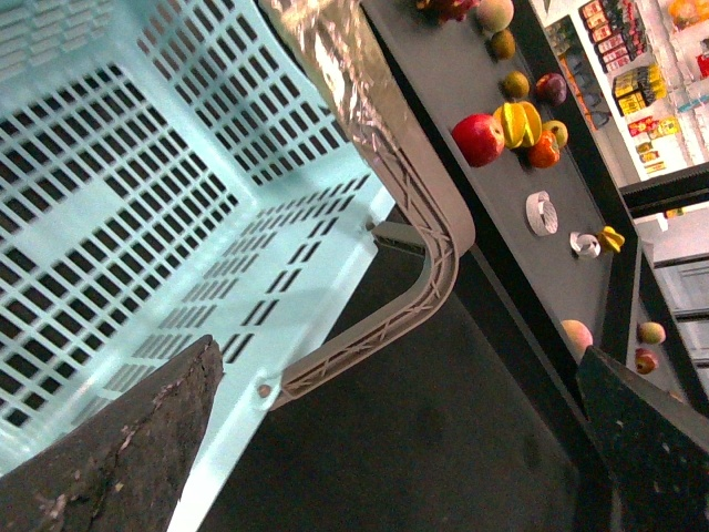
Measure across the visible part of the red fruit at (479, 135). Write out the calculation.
Physical span ≈ 9.3 cm
Endpoints: (468, 116), (493, 159)
Span in pixels = sqrt((493 - 468)^2 + (159 - 116)^2) = 50 px
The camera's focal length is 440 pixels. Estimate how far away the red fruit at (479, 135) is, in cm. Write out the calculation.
Distance = focal length * physical span / span in pixels = 440 * 9.3 / 50 = 81.8 cm
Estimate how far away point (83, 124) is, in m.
0.371
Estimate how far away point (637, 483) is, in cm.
8.1
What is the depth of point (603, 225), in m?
1.413
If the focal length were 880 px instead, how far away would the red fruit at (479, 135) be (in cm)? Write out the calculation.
Distance = focal length * physical span / span in pixels = 880 * 9.3 / 50 = 163.7 cm
